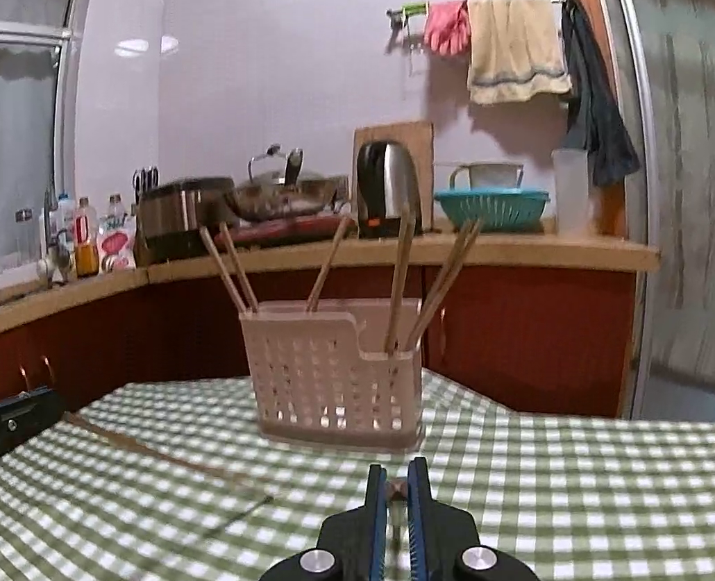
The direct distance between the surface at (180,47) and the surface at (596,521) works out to 83.2 in.
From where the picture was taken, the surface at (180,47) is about 62.4 in away.
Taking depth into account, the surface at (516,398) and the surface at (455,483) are 16.8 in apart.
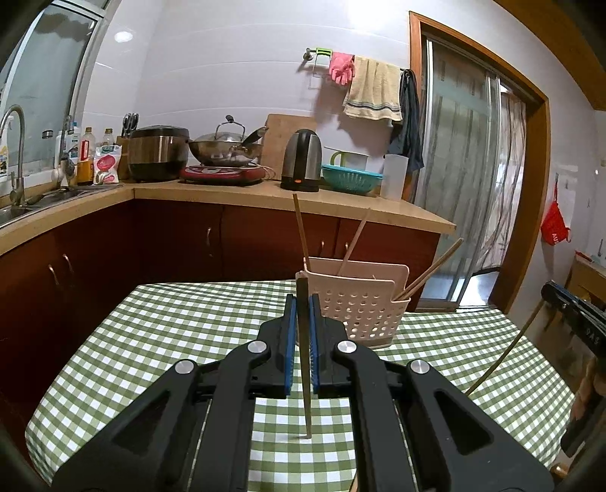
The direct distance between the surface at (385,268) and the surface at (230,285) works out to 14.7 in.
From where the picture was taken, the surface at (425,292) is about 66.3 in away.
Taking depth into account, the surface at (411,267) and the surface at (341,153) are 22.8 in apart.
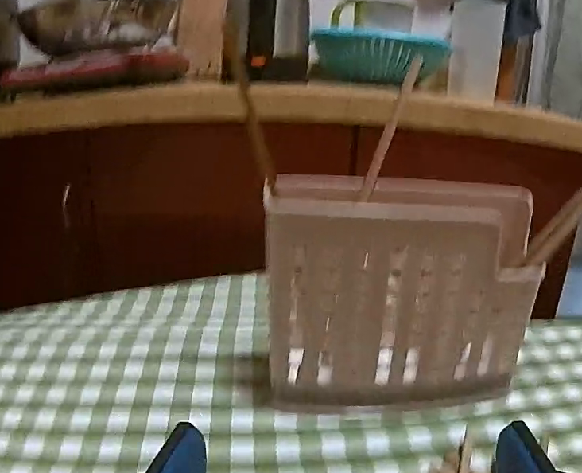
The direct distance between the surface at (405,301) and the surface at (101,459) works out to 8.5 in.
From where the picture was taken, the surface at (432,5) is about 42.6 in away.
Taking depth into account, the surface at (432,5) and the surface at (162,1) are 25.7 in apart.
